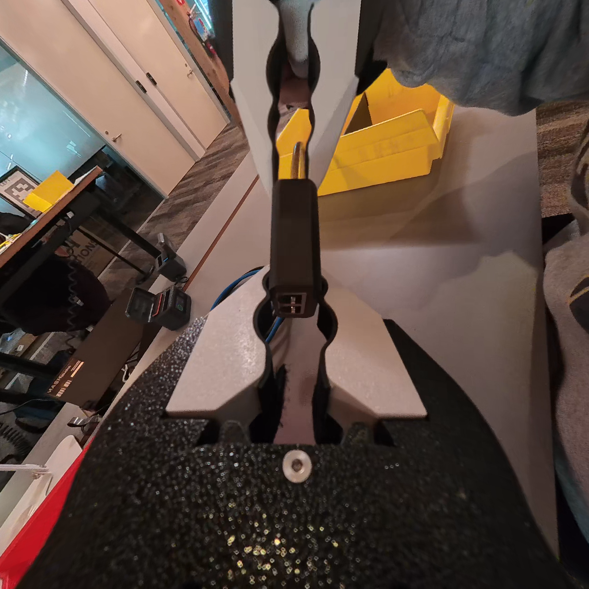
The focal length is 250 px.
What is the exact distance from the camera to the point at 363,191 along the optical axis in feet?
1.448

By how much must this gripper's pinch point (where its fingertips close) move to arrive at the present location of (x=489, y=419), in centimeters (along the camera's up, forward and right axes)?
(-11.4, 4.4, 15.5)

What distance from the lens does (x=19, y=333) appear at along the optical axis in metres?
2.829

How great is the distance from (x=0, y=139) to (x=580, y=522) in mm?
4429

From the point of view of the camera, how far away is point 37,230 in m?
1.234

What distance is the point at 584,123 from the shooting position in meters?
1.051

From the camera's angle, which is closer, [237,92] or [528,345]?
[237,92]

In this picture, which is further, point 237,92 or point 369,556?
point 237,92

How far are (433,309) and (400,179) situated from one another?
0.246 metres

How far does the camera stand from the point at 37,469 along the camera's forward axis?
40.0 cm

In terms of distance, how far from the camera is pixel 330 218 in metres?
0.443

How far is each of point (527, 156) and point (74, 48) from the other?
4.874 metres

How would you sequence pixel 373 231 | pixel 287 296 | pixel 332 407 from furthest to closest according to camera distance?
1. pixel 373 231
2. pixel 287 296
3. pixel 332 407

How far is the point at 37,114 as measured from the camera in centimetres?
280.3

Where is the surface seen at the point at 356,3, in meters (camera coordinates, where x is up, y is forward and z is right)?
(0.145, 0.123, 0.031)

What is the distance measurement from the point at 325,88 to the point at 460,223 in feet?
0.855

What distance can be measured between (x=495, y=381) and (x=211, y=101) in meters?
5.840

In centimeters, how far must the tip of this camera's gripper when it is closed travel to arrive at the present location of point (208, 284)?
41.8

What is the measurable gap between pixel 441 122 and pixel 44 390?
2317mm

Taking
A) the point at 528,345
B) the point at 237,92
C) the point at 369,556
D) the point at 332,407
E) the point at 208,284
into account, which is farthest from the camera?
the point at 208,284

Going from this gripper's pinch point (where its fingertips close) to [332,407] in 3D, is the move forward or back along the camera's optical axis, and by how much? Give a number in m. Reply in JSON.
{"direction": "back", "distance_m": 0.079}

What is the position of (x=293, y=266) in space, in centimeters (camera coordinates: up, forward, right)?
(1.1, 9.5, 0.0)

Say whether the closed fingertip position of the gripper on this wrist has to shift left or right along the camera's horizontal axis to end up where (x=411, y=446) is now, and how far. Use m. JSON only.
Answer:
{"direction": "right", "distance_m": 0.027}

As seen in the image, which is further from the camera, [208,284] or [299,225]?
[208,284]

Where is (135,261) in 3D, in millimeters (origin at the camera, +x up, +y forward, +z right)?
(402, 2982, -1919)

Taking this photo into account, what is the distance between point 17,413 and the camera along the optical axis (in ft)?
5.180

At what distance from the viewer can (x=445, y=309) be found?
25.9 centimetres
